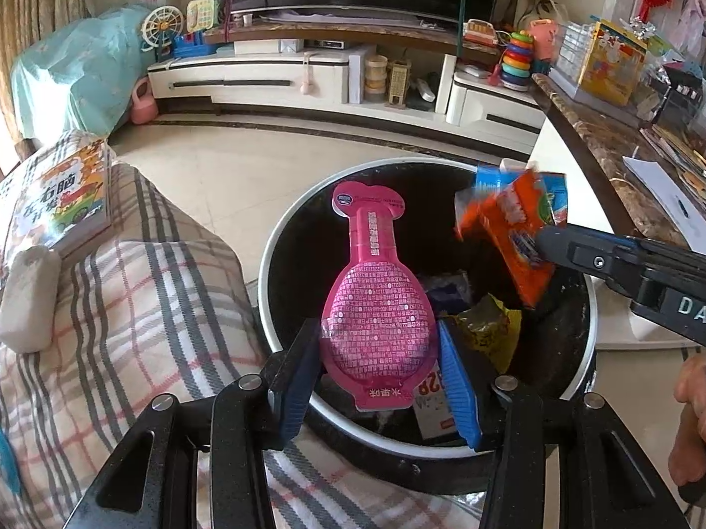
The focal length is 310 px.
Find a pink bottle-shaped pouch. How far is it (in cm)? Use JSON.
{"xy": [379, 347], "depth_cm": 10.4}
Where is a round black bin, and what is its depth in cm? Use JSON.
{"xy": [306, 253], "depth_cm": 19.5}
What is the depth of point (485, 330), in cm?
21.1
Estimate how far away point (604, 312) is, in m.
0.613
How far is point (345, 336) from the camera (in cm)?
10.6
